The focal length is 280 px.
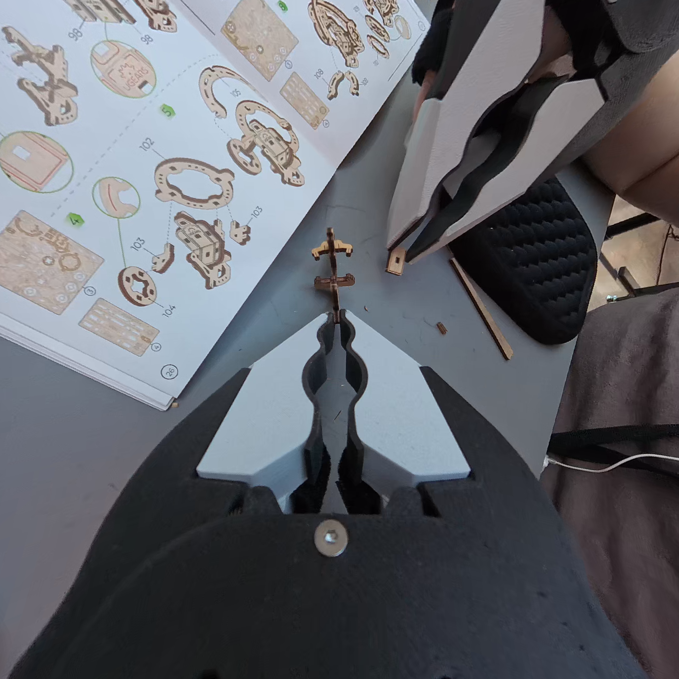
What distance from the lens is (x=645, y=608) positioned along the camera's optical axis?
0.610 feet

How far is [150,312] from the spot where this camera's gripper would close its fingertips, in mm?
85

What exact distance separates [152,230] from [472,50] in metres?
0.141

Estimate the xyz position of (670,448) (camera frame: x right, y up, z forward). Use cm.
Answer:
(22.9, -7.6, 19.7)

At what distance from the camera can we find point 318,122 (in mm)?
156

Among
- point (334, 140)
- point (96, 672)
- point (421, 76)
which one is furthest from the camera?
point (334, 140)

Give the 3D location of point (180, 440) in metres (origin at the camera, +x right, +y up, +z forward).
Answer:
(-0.040, -0.025, 0.072)

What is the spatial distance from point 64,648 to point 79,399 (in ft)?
0.308

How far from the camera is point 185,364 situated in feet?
0.405

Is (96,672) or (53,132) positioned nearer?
(96,672)

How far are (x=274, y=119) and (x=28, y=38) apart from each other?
8.6cm

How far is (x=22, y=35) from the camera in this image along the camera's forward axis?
0.097 m

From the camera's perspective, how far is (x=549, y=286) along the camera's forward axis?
0.228 m

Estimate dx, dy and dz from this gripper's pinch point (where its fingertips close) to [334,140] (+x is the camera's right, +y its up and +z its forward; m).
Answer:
(-0.002, 0.098, 0.008)

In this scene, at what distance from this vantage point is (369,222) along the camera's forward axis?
0.176 metres

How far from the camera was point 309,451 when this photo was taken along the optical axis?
7.1cm

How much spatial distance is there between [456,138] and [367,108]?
74 millimetres

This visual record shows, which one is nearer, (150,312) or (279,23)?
(150,312)

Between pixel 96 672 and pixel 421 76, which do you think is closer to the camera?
pixel 96 672

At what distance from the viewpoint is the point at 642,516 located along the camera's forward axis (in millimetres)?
201

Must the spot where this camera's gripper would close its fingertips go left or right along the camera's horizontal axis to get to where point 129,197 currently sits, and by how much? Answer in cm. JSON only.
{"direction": "left", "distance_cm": 8.2}

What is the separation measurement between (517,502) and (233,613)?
0.055m

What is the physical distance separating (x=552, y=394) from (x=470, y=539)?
26.8 centimetres

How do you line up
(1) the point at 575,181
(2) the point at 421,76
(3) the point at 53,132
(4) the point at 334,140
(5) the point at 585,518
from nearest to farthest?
1. (3) the point at 53,132
2. (2) the point at 421,76
3. (4) the point at 334,140
4. (5) the point at 585,518
5. (1) the point at 575,181

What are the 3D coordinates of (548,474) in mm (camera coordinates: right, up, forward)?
(188, -121, 255)

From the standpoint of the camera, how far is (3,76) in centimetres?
9.6

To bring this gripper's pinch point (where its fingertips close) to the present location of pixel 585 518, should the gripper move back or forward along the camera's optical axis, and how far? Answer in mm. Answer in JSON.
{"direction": "forward", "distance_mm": 72}
